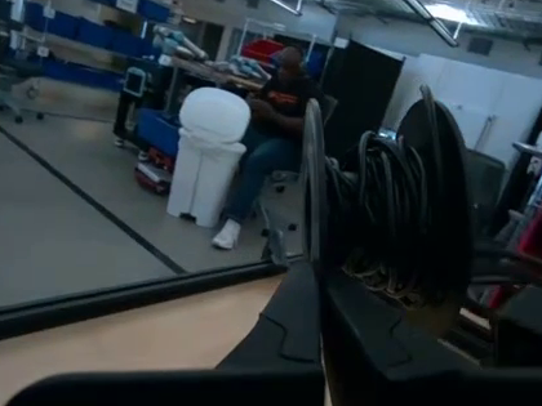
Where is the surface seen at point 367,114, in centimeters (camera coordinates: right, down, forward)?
(93.0, -85.9, 402.7)

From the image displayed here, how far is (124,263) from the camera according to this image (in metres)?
2.113

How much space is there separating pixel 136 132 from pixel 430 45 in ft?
11.214

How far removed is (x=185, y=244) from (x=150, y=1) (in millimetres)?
3999

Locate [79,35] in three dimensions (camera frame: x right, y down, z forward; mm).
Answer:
(-2246, -1966, 4992)

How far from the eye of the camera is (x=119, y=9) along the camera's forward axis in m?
5.154

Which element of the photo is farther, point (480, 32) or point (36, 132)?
point (480, 32)

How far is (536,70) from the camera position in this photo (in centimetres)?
423.8

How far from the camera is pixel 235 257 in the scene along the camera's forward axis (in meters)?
2.568

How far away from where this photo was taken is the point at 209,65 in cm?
356.8

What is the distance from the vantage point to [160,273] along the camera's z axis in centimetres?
211.3

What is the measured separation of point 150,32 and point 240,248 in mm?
3797

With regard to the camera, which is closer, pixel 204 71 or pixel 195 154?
pixel 195 154

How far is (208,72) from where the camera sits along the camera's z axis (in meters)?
3.477

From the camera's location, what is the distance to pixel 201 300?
0.482 metres

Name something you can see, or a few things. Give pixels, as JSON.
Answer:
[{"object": "cable spool", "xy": [378, 222]}]

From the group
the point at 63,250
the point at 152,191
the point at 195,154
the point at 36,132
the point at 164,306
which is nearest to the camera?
the point at 164,306

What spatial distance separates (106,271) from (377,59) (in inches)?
132.08
